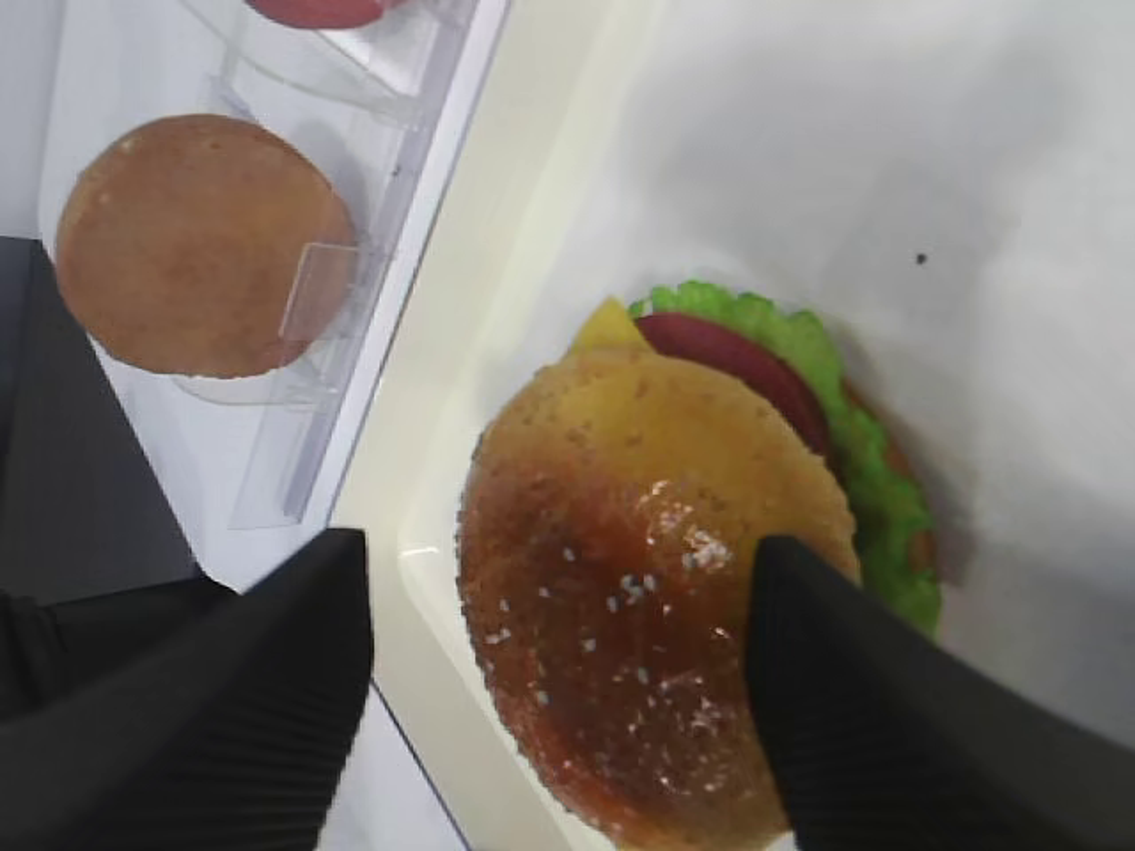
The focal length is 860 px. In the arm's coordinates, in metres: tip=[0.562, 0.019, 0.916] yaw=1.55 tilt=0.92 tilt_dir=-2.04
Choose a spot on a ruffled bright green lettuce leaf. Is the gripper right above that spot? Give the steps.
Ruffled bright green lettuce leaf: at (889, 506)
Where the gripper would land: (610, 568)
Offset right in the picture ≈ 0.011 m
Offset up in the picture ≈ 0.004 m
Picture right, in the arm's axes = (cos(yaw), sin(yaw)) = (cos(1.55), sin(1.55)) = (0.021, 1.000)
Picture up, in the arm's axes = (-sin(yaw), cos(yaw)) = (-1.000, 0.021)
Move = offset right · picture right + offset up · picture up = 0.011 · (0.021, 1.000) + 0.004 · (-1.000, 0.021) = (-0.004, 0.011) m
Target = tip + move = (0.562, 0.019) + (-0.004, 0.011) = (0.558, 0.030) m
Length of the move = √((-0.004)² + 0.011²) = 0.012 m
Lined up (within 0.02 m)? 0.012 < 0.02, so yes
